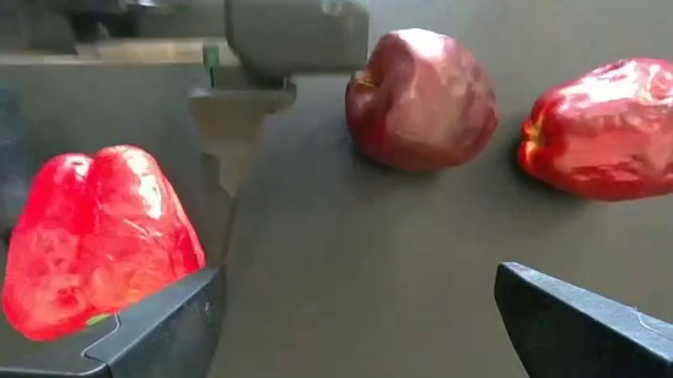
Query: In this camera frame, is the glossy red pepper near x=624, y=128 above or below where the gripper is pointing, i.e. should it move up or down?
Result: up
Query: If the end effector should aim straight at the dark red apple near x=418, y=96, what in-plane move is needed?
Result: right: 2.7 centimeters; up: 4.5 centimeters
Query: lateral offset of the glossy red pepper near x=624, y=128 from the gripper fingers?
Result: right: 13.1 centimeters
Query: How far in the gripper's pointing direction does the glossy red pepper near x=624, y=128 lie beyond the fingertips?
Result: 10.2 centimeters
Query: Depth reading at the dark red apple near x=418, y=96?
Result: 18.4 centimeters
